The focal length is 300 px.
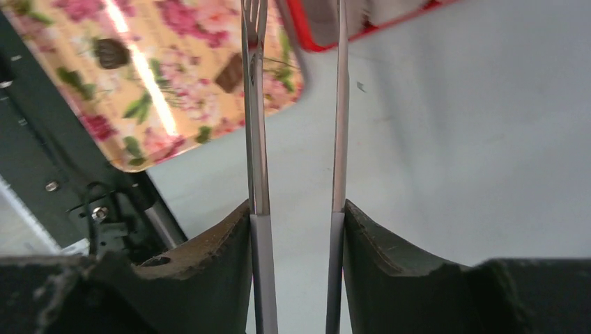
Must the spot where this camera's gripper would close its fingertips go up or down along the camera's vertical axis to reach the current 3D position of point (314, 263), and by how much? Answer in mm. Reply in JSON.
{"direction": "down", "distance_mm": 108}

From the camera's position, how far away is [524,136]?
0.361m

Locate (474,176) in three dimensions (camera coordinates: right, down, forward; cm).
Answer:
(22.1, 1.1, 37.3)

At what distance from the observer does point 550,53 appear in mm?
330

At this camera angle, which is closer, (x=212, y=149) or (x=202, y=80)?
(x=202, y=80)

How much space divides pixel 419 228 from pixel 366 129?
0.157 metres

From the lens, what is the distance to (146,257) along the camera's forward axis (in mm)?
340

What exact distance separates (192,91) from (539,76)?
0.384 meters

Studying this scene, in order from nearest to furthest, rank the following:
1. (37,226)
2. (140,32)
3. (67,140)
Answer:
(140,32) → (67,140) → (37,226)

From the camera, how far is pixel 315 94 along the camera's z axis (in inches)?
12.59

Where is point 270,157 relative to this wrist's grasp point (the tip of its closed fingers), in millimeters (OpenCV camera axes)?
(-30, -29, 189)

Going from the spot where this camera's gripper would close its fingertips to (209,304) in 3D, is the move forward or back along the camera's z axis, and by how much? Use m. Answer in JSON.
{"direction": "back", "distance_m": 0.078}

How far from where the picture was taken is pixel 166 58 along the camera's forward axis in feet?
0.949

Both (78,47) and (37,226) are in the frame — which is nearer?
(78,47)

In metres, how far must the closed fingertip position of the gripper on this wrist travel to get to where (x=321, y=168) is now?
0.203

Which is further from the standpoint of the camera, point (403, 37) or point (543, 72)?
point (543, 72)

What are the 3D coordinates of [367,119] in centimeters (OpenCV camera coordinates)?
(7.8, -5.4, 33.5)

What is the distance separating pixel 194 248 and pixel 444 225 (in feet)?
1.259

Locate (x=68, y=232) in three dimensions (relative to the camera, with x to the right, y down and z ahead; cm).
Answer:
(-26.1, 7.4, 33.7)

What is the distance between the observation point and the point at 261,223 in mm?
121

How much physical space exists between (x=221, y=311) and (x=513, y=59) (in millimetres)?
391

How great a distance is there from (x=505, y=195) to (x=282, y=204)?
11.41 inches

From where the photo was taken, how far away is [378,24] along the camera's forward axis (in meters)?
0.284

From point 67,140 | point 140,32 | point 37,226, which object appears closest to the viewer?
point 140,32

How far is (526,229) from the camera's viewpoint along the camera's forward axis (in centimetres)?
40.9

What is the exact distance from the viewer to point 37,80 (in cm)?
28.6

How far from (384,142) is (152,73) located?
0.256 m
